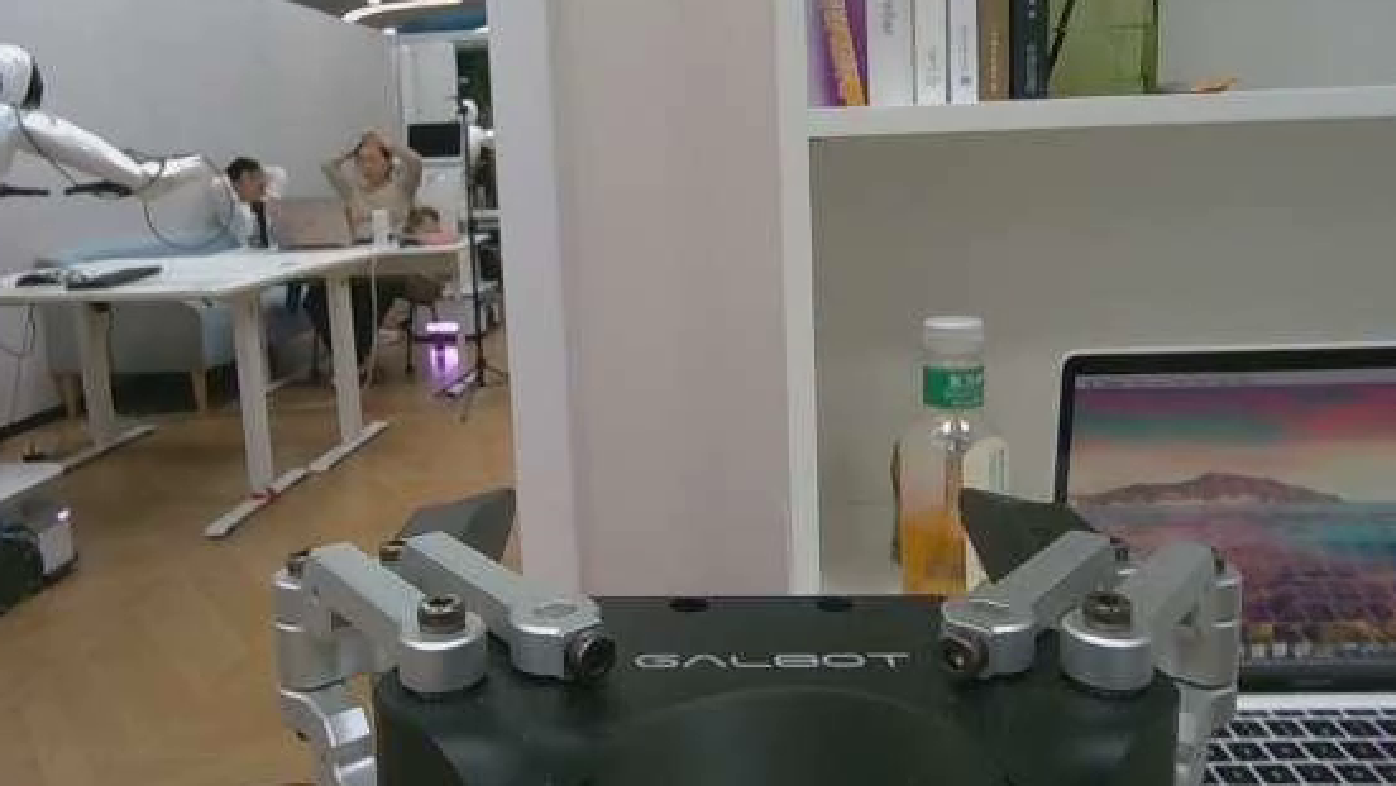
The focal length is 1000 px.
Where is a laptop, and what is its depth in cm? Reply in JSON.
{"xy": [299, 223], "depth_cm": 421.5}
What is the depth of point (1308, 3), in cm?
81.6
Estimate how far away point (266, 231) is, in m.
4.29
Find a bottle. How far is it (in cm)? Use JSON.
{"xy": [952, 451], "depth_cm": 65.6}
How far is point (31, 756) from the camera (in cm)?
182.3
